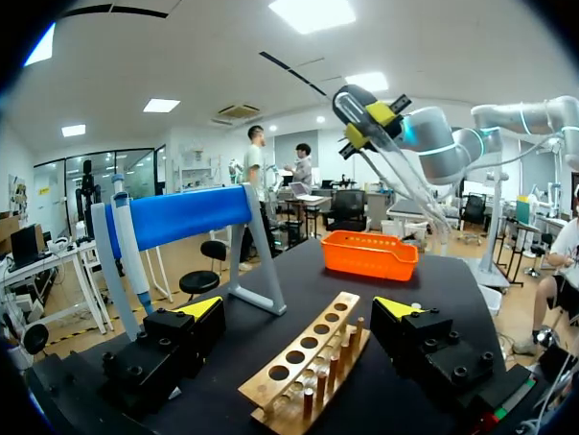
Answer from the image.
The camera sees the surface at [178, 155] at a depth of 4.12 m.
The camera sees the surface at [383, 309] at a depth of 0.08 m.
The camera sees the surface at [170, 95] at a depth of 2.48 m.
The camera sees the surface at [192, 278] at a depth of 1.35 m.
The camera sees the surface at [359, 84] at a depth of 2.56 m.
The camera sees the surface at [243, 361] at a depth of 0.27 m.
